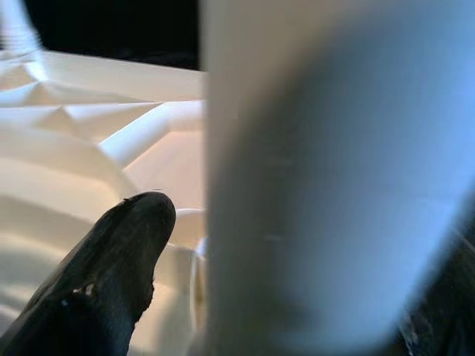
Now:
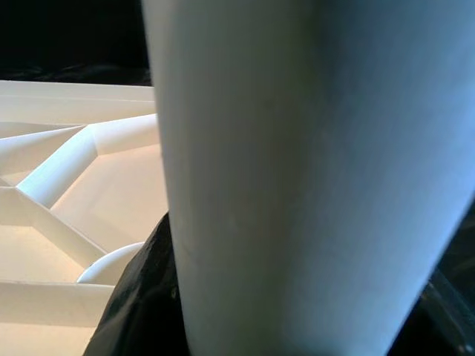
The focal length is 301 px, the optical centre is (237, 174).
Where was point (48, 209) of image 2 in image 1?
[121, 169]
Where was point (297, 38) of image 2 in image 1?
out of view
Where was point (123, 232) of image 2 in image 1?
[181, 200]
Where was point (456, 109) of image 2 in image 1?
out of view
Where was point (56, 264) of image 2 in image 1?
hidden
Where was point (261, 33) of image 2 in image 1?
out of view
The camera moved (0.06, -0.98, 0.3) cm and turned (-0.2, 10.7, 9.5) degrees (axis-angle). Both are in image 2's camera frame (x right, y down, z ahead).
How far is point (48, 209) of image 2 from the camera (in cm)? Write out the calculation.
Same point in image 1: (121, 169)
Lens distortion: small
Corrected for the turn = (121, 169) rotated by (0.2, -10.7, -9.5) degrees = (52, 193)
Shift in y = 193 − 209 = -16 px
Pixels from centre = 193 − 174 = 19 px
Depth = (focal length × move down − pixels from centre × move ahead) / shift = (301 × (-0.98) − 19 × 0.3) / (-16) = (-294.98 − 5.7) / (-16) = -300.68 / (-16) = 18.8 cm
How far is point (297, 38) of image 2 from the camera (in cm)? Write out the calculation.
Same point in image 1: out of view, so can't triangulate
Depth ≈ 3.9 cm
